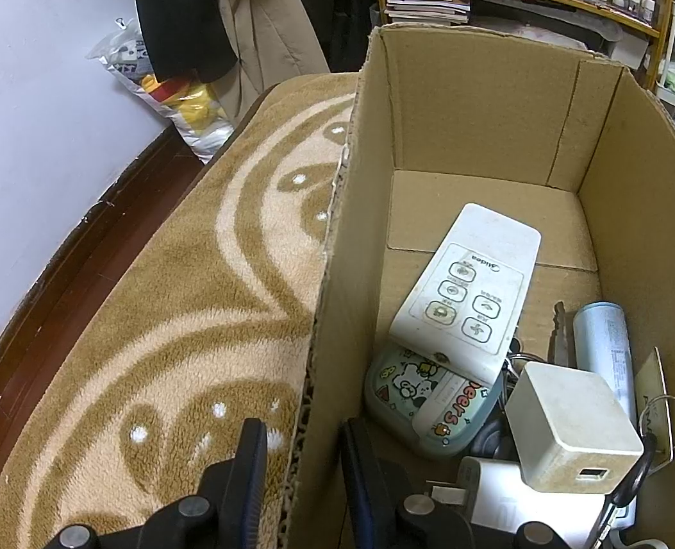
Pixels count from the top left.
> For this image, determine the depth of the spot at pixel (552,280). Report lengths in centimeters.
~21.1 centimeters
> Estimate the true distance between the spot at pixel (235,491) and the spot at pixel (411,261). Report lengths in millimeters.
~172 millimeters
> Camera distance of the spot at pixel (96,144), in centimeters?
~87.4 centimeters
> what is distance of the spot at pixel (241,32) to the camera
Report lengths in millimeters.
~805 millimeters
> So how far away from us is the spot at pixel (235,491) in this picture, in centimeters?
~7.8 centimeters
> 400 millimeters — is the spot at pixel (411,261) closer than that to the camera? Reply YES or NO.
YES
